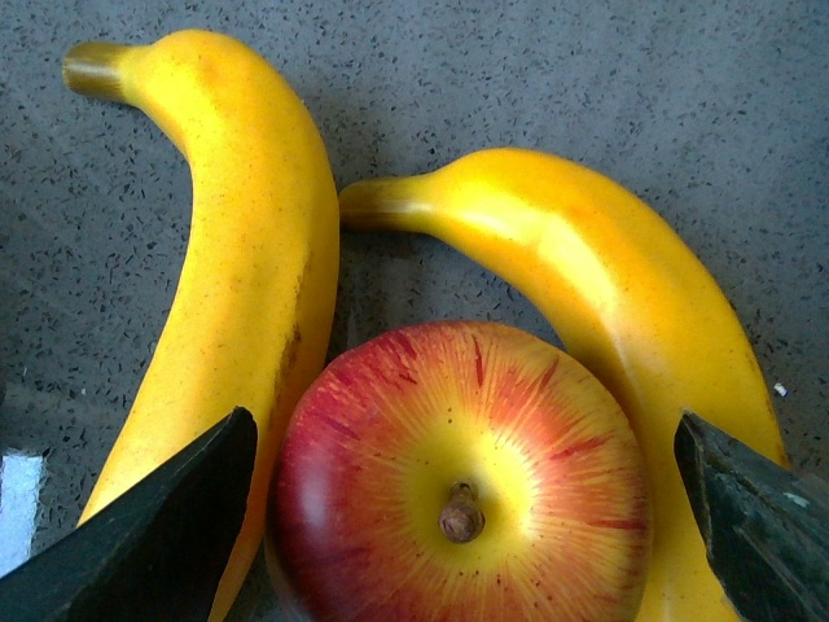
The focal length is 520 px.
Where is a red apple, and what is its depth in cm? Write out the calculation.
Location: (459, 478)
Edge pixels: (276, 471), (644, 471)
Span in pixels = 644 − 276 = 368 px
True span ≈ 6.3 cm
Depth = focal length × true span ÷ span in pixels = 520 × 6.3 ÷ 368 = 8.9 cm
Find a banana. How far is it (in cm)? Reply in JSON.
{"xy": [628, 298], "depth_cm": 12.6}
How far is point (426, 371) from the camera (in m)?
0.089
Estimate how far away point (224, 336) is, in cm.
11.9
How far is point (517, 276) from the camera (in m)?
0.147
